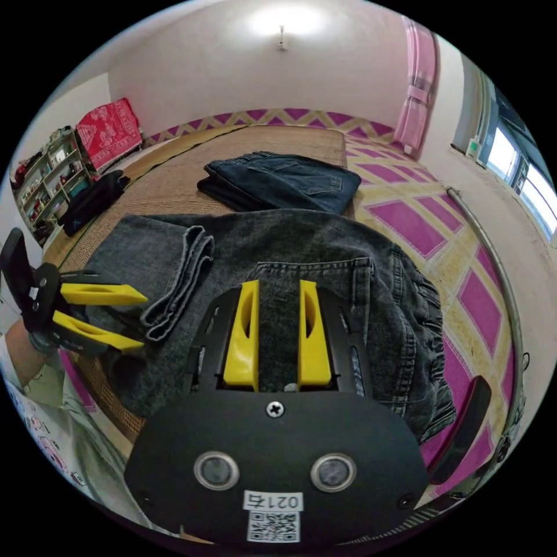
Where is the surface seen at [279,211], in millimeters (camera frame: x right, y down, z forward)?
(1, -93, 200)

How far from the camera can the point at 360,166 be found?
1.496 feet

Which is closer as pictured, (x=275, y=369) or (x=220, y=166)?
(x=275, y=369)

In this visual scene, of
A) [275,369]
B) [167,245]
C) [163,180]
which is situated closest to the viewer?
[275,369]

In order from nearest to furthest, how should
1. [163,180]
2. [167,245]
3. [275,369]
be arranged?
[275,369], [167,245], [163,180]

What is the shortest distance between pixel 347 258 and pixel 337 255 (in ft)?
0.039

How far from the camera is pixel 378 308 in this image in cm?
14.0

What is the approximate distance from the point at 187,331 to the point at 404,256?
0.279 m

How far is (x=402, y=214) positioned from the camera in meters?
0.299

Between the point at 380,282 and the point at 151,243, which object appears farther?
the point at 151,243

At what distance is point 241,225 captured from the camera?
215mm

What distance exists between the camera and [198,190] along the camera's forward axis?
347 millimetres

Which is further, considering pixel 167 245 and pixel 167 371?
pixel 167 245

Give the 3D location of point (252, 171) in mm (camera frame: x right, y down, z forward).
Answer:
(-53, -221, 278)

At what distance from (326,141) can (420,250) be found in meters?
0.811

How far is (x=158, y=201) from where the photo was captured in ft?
1.125

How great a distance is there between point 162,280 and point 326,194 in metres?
0.296

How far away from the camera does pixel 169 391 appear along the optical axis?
12.5 centimetres

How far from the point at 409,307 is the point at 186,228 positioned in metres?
0.344

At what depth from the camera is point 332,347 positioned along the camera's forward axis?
0.232 feet

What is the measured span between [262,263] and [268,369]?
0.392ft

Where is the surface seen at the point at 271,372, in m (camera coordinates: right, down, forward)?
(-0.007, 0.080, 0.134)

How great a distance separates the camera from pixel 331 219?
0.189 meters
